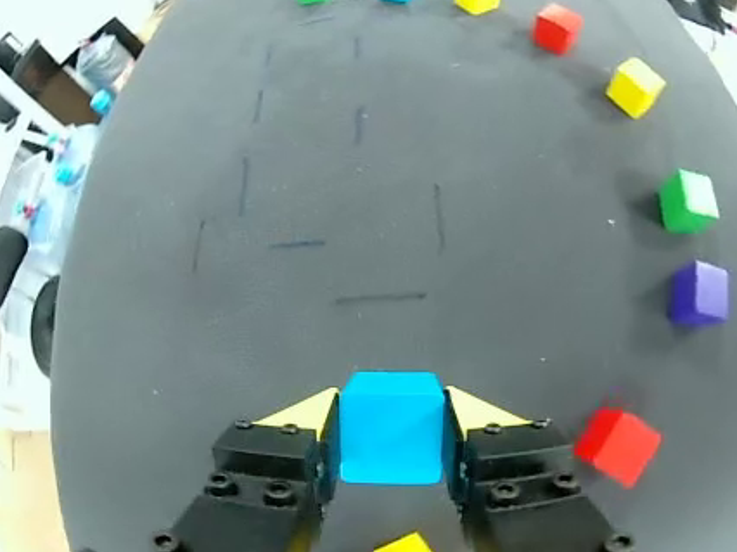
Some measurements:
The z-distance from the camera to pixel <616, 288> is 0.177 metres.
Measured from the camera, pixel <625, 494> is 0.142 metres away.
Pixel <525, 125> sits 0.217 metres from the camera.
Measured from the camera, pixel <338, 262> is 0.213 metres away.
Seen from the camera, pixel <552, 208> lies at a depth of 0.198 metres.
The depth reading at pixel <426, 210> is 0.212 metres.
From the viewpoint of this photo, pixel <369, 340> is 0.197 metres away.
